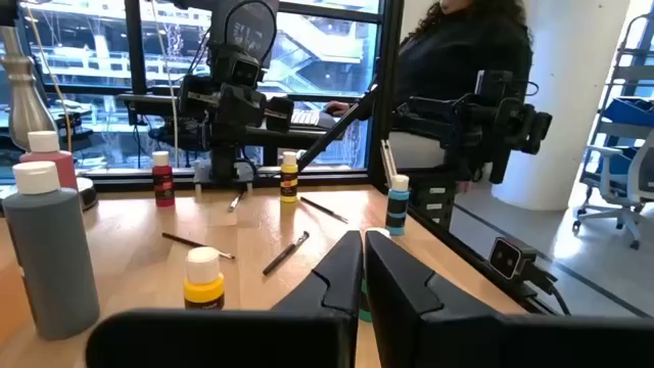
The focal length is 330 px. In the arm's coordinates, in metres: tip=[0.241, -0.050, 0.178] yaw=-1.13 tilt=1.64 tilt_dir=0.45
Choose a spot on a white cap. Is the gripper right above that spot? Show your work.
White cap: pixel (35, 174)
Spot straight below the gripper: below the picture
Offset right in the picture ≈ -0.252 m
Offset up in the picture ≈ 0.160 m
Picture right, in the arm's axes = (cos(yaw), sin(yaw)) = (cos(-1.13), sin(-1.13)) = (0.427, -0.904)
Picture up, in the arm's axes = (-sin(yaw), cos(yaw)) = (0.904, 0.427)
Move = offset right × picture right + offset up × picture up = -0.252 × (0.427, -0.904) + 0.160 × (0.904, 0.427) = (0.037, 0.296) m
Goal = tip + move = (0.241, -0.050) + (0.037, 0.296) = (0.278, 0.246) m
Distance to move = √(0.037² + 0.296²) = 0.298 m
Lined up (within 0.02 m)? 0.298 ≥ 0.02, so no
